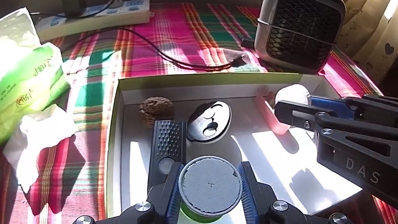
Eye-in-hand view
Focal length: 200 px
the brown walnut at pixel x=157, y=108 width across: 2.0 cm
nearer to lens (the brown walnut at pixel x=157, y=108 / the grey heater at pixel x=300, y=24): the brown walnut
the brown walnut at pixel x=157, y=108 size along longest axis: 3.0 cm
